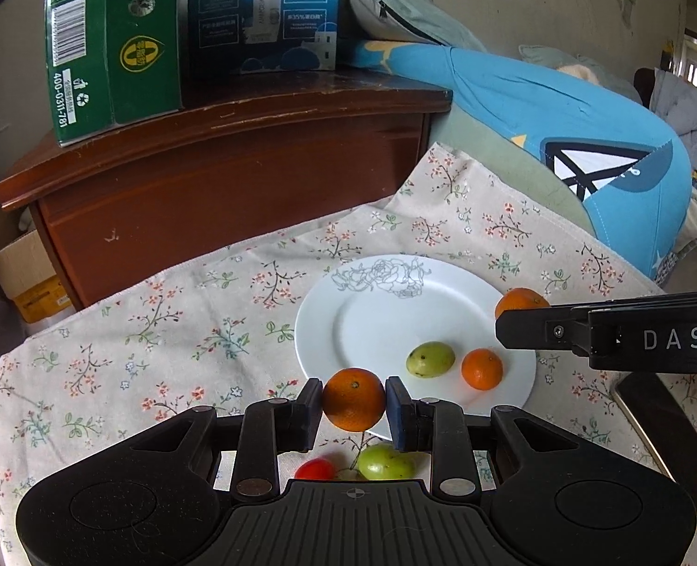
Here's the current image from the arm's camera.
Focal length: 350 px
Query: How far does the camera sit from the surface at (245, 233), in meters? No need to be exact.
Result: 0.36 meters.
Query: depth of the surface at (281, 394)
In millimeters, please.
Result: 242 millimeters.
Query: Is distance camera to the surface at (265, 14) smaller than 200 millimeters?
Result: Nope.
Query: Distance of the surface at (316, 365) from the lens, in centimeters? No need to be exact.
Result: 25 centimeters.
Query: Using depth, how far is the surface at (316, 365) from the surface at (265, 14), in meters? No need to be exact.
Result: 0.49 meters.
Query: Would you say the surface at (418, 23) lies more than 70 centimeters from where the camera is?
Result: Nope.
